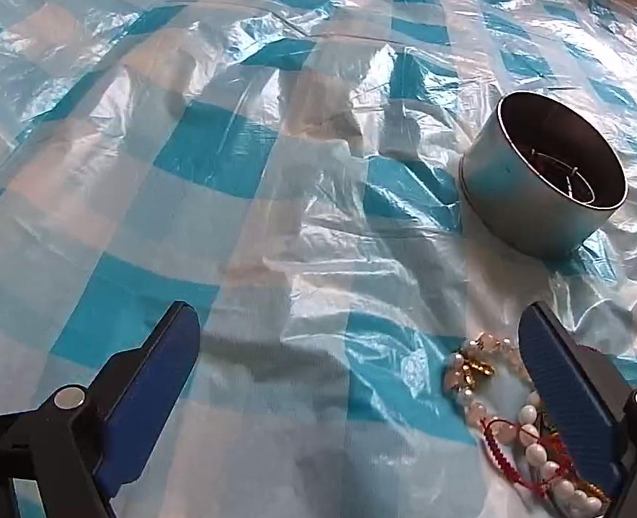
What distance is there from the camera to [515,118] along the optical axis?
25.4 centimetres

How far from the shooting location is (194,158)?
0.225 m

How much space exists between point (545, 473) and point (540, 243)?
13.3 cm

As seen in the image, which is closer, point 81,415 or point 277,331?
point 81,415

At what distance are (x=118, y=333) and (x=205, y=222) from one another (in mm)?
69

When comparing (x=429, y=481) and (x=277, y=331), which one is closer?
(x=429, y=481)

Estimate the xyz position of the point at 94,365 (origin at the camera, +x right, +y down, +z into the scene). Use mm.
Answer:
(-83, 42, 149)

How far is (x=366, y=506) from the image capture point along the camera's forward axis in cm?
12.5

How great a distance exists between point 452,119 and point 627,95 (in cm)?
26.8

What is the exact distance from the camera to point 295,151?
24.2 cm

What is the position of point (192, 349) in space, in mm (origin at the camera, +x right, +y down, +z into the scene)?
(-34, 25, 115)

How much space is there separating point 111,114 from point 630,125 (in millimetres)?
418

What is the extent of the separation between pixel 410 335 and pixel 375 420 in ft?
0.165

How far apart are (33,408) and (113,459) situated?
0.088 metres

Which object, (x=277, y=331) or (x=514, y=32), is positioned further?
(x=514, y=32)

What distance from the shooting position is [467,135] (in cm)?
27.7

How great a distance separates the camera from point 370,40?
0.315 metres

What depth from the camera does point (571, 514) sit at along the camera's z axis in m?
0.137

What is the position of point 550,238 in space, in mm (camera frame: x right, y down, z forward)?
(129, -8, 225)

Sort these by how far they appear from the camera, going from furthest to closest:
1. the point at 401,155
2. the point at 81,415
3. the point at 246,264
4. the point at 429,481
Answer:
the point at 401,155, the point at 246,264, the point at 429,481, the point at 81,415

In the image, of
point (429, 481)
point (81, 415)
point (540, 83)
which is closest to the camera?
point (81, 415)

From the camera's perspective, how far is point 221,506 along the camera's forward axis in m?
0.126

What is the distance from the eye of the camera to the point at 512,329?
0.640 feet
